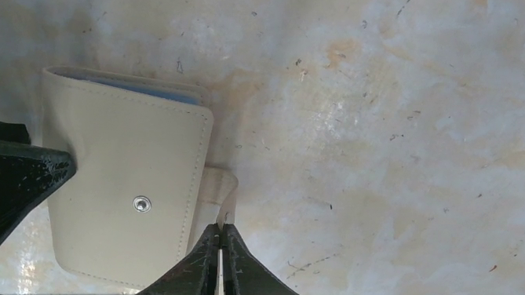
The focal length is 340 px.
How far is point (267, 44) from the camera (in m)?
0.151
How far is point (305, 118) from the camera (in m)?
0.164
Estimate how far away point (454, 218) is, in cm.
18.6
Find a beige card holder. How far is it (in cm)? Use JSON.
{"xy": [129, 122], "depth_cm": 14.6}
